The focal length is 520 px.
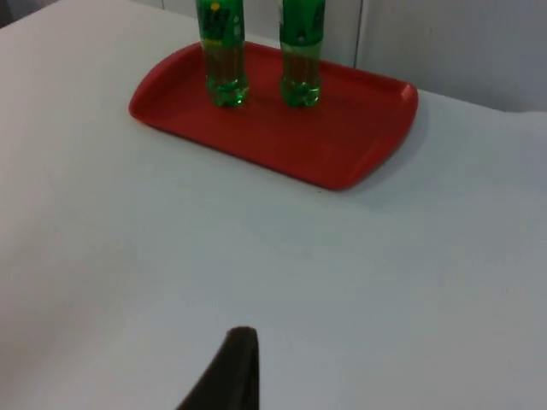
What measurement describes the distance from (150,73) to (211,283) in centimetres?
39.2

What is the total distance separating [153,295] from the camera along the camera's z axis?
0.531 m

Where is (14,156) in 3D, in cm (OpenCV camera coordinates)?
(-34.1, -8.4, 69.5)

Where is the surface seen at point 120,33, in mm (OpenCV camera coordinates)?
(-270, -332, 937)

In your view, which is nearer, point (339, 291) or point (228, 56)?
point (339, 291)

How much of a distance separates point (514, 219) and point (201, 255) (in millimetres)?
354

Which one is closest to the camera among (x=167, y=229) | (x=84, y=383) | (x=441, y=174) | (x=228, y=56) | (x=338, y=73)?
(x=84, y=383)

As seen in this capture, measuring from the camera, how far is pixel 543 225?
58.7 cm

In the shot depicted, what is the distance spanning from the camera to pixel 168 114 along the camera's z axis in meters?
0.749

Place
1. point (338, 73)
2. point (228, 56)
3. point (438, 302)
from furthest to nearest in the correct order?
point (338, 73)
point (228, 56)
point (438, 302)

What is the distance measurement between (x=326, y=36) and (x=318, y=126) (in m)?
0.210

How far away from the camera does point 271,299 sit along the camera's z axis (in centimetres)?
52.4

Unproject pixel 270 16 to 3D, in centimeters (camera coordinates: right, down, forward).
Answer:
(-0.3, -34.3, 88.3)

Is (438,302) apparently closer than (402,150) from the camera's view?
Yes

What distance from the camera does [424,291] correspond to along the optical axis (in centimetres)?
52.6

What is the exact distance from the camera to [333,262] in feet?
1.822

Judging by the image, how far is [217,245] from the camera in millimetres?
577

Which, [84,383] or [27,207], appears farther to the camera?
[27,207]

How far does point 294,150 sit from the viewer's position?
0.686m

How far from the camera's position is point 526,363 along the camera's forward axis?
0.469 m

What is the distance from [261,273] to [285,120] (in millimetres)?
273

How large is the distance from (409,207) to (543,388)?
0.236 m

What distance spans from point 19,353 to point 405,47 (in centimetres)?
65.2
